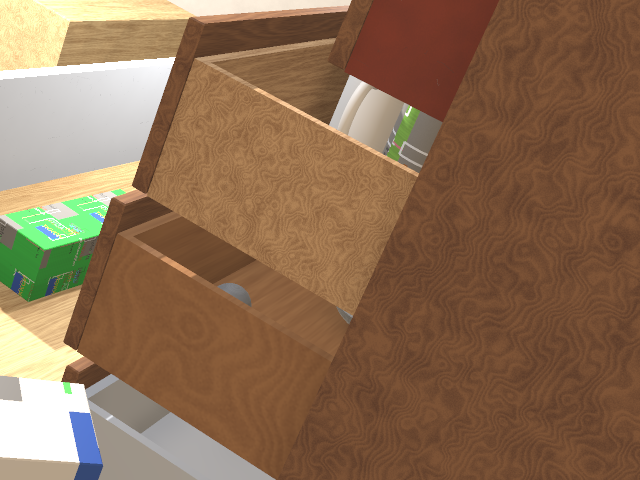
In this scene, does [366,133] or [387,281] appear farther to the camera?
[366,133]

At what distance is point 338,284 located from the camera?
65.2 cm

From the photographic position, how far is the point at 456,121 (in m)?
0.578

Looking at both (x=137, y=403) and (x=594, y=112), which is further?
(x=137, y=403)

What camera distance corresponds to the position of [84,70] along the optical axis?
134.3 centimetres

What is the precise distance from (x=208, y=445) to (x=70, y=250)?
27.4 cm

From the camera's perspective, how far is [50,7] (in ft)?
9.358

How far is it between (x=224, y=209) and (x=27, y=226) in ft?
1.505

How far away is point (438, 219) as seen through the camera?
595 mm

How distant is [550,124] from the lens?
1.828 ft

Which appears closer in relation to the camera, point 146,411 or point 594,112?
point 594,112

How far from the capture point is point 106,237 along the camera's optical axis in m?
0.713

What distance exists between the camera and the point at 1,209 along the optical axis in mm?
1211

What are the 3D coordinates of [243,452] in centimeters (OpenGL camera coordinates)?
(-5.3, -14.7, -71.2)

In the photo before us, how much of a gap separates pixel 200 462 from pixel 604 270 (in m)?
0.474

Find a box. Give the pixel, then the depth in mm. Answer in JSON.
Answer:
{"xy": [51, 245], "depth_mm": 1048}

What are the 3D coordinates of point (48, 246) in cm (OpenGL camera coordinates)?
(-27.6, -0.7, -104.3)

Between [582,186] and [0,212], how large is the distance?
828 millimetres
